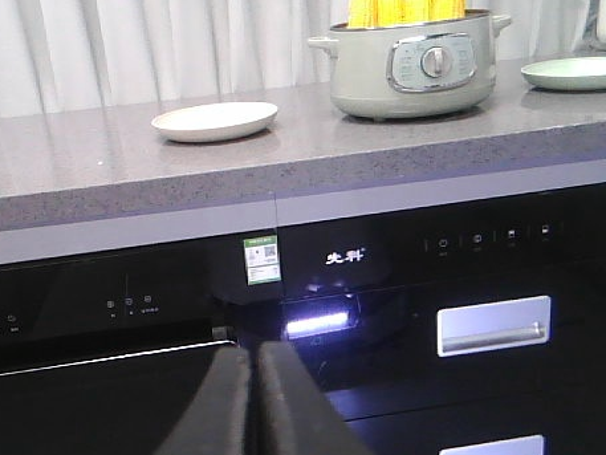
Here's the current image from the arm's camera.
Operator: Is it the case that point (129, 447) is closer to the camera than point (316, 23)? Reply YES or NO.
Robot: YES
Operator: how far is it point (166, 243) to point (479, 369)
I need it in m. Round it.
Robot: 0.49 m
Operator: Depth reading at point (479, 369), in m? Round it.
Robot: 0.99 m
Operator: Where along the depth axis is point (458, 210), counting from the camera, in m? Round it.
Robot: 0.90 m
Operator: How far away does point (248, 113) sit from the point where this was shot, in m? Round it.
Robot: 1.07 m
